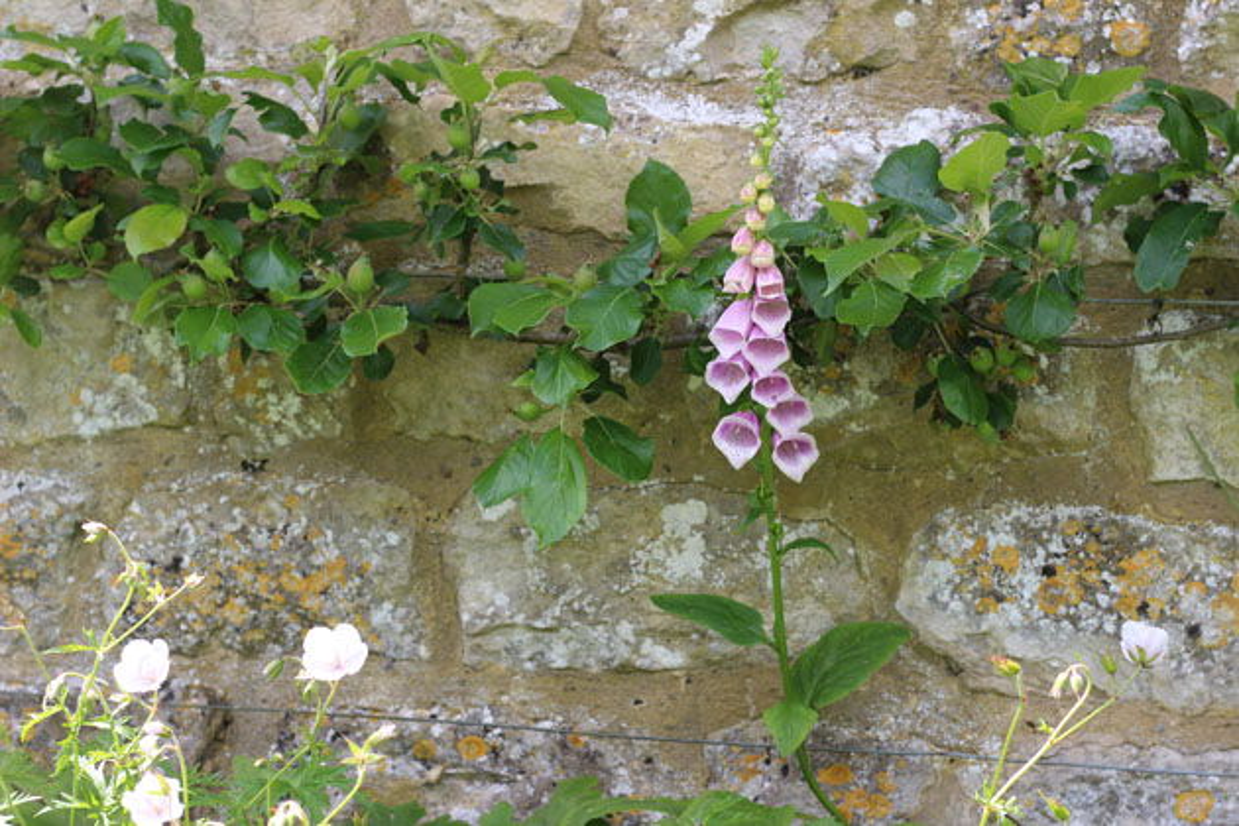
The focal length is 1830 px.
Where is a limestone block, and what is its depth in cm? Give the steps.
Location: (622, 583)
Edges: (457, 587), (858, 571)
Size in the image = sqrt((858 - 457)^2 + (587 - 571)^2) = 401 px
Physical size: about 30.1 cm
Depth = focal length * physical size / size in the image = 1830 * 30.1 / 401 = 137.4 cm
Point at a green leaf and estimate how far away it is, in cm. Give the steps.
Location: (718, 616)
Edges: (655, 594), (773, 644)
Size in the image = sqrt((773 - 655)^2 + (644 - 594)^2) = 128 px
Physical size: about 9.0 cm
Depth = focal length * physical size / size in the image = 1830 * 9.0 / 128 = 128.7 cm
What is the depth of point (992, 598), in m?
1.33
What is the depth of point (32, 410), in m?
1.41
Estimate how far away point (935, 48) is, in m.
1.34
